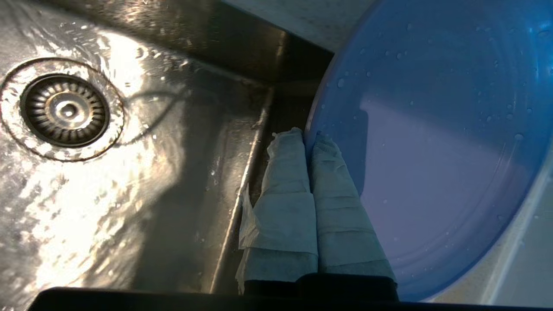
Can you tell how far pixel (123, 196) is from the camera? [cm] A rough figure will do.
37 cm
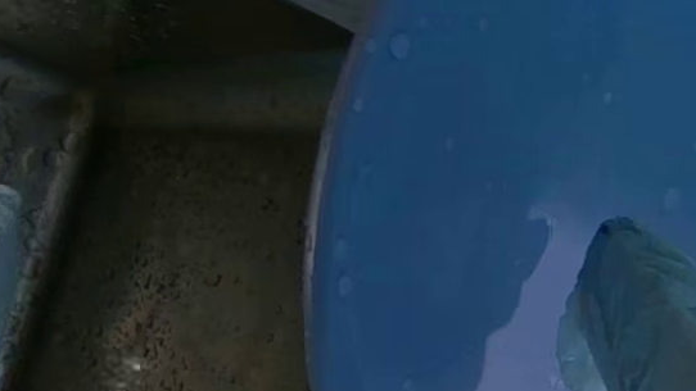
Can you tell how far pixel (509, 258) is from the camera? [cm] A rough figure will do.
16 cm
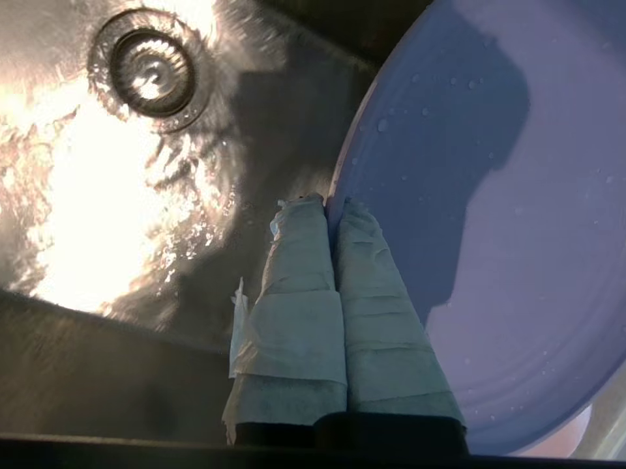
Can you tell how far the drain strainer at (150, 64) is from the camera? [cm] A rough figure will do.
41 cm
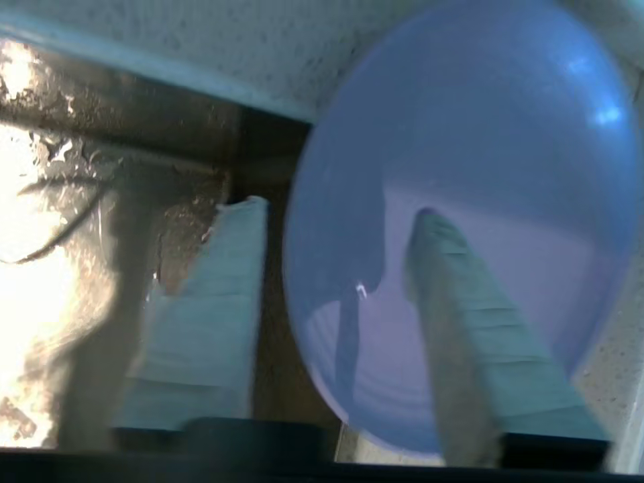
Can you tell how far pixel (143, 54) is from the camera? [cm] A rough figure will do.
14 cm
